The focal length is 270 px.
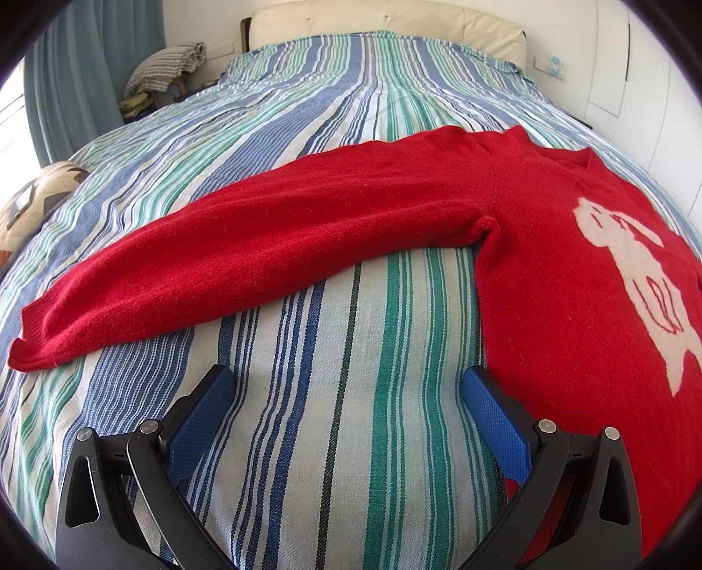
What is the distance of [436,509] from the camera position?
5.7 cm

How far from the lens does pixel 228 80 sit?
1044mm

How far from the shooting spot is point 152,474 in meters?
0.039

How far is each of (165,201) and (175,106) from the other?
38.29 inches

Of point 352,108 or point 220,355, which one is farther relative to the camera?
point 352,108

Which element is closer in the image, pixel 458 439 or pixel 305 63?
pixel 458 439

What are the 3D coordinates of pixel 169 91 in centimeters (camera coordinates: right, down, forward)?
(-123.3, -138.8, 117.9)

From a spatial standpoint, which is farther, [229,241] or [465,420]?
[229,241]

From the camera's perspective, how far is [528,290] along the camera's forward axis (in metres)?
0.103

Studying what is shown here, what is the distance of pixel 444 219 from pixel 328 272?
0.202ft

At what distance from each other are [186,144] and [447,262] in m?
0.327

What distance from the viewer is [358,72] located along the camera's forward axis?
0.781m

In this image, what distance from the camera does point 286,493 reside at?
0.062 metres

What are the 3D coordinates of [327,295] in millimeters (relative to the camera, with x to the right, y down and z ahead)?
(-8, 2, 107)

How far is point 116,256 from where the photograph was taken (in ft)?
0.357

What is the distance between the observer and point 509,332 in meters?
0.095

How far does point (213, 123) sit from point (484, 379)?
44.3cm
